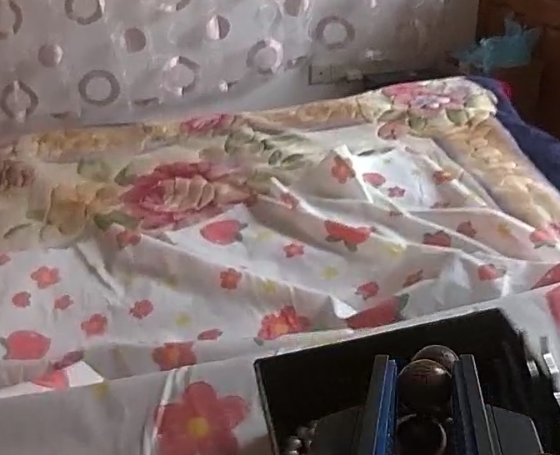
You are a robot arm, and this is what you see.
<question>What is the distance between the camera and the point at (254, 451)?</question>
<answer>Its depth is about 9.9 in.</answer>
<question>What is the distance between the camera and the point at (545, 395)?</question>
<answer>Its depth is about 7.8 in.</answer>
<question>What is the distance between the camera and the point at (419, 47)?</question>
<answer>Its depth is about 78.2 in.</answer>
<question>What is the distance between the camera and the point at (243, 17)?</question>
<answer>Its depth is about 71.6 in.</answer>
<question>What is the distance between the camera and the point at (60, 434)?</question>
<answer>Its depth is about 10.6 in.</answer>
